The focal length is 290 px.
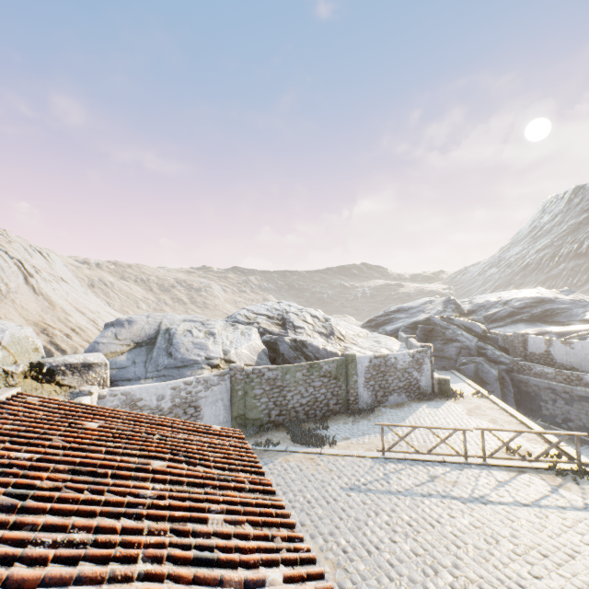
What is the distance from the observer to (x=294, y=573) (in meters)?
2.85

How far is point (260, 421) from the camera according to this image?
14305 mm

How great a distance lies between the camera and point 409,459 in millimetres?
11000

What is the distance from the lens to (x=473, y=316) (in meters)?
34.6

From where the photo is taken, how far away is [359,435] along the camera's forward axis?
13.3 m

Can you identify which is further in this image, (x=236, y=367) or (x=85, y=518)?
(x=236, y=367)

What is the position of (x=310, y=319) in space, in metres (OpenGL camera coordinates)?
(1.45, -2.28, -26.56)

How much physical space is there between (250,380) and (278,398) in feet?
5.74

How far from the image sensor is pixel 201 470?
4.37m

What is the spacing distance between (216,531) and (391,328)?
106ft

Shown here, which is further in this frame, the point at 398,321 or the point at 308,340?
the point at 398,321

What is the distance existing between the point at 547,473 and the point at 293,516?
8636 millimetres

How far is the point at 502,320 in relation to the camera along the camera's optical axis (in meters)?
32.2

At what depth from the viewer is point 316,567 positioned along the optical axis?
3086 millimetres

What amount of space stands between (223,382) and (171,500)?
416 inches

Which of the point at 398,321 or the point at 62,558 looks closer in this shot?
the point at 62,558

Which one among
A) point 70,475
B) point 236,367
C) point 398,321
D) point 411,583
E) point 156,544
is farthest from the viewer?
point 398,321

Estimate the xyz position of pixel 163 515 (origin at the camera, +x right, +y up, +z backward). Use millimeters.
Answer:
(-1397, -2357, -3137)

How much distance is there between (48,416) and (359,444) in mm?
11132

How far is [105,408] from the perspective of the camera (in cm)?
564

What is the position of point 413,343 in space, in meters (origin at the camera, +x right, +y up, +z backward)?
(9.00, -3.72, -22.23)

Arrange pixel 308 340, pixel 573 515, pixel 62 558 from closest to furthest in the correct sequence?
pixel 62 558
pixel 573 515
pixel 308 340

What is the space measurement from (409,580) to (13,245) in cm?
5538
